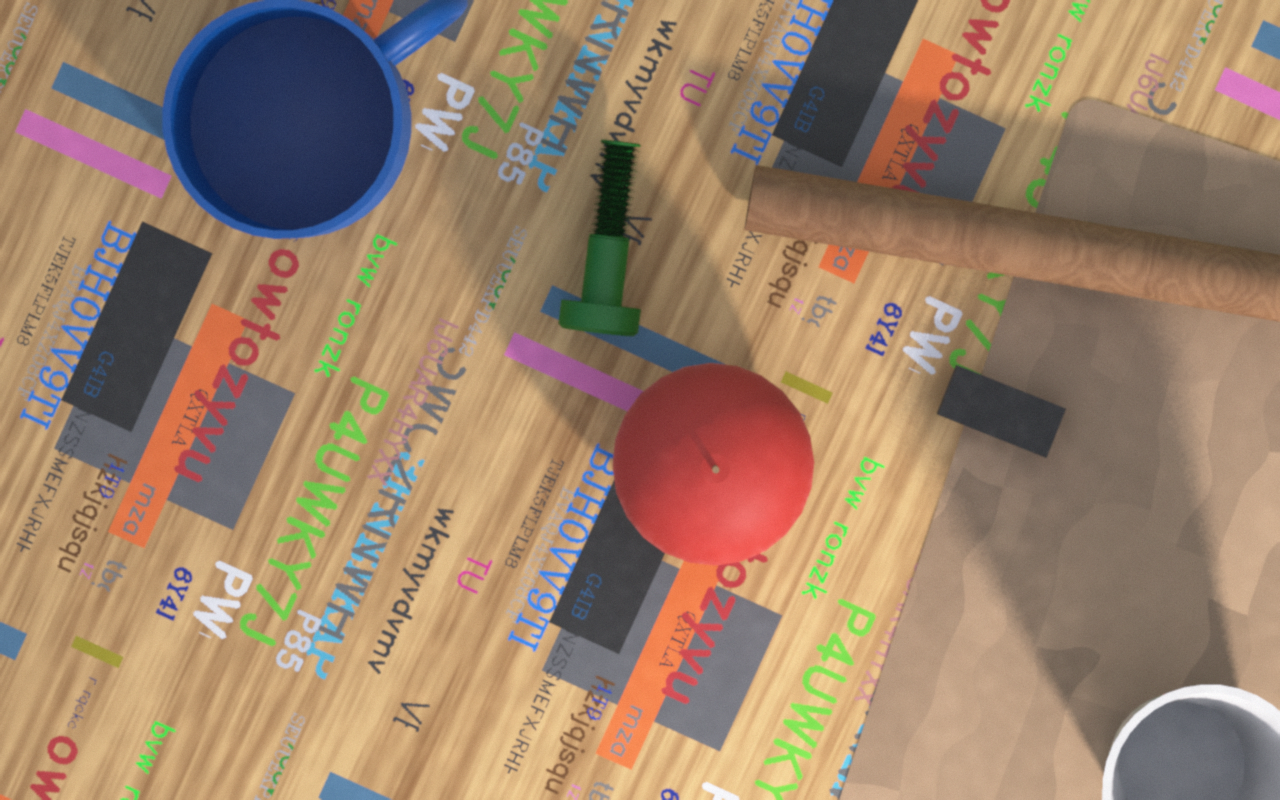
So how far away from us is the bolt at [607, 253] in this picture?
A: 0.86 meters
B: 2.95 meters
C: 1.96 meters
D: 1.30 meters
C
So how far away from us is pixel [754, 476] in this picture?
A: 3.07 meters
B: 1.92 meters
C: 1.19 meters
B
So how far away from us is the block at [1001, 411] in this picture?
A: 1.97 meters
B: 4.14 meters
A
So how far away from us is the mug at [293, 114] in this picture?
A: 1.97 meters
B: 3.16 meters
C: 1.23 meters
A
